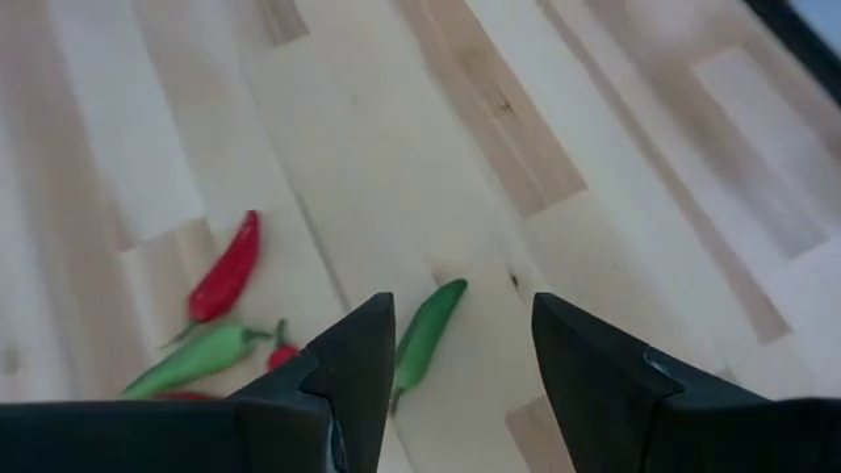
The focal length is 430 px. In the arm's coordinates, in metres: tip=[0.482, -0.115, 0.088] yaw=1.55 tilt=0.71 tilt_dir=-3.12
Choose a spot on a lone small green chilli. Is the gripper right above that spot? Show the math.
Lone small green chilli: pixel (426, 337)
Where the gripper would land: (454, 351)
Offset right in the image ≈ -0.012 m
Offset up in the image ≈ 0.005 m
Image right, in the arm's axes = (cos(yaw), sin(yaw)) = (cos(1.55), sin(1.55)) = (0.021, 1.000)
Image up, in the arm's axes = (-sin(yaw), cos(yaw)) = (-1.000, 0.021)
Move = offset right * image right + offset up * image up = -0.012 * (0.021, 1.000) + 0.005 * (-1.000, 0.021) = (-0.005, -0.012) m
Target = tip + move = (0.482, -0.115) + (-0.005, -0.012) = (0.477, -0.127) m
Distance to move = sqrt((-0.005)^2 + (-0.012)^2) = 0.013 m
Lined up (within 0.02 m)? 0.013 < 0.02, so yes
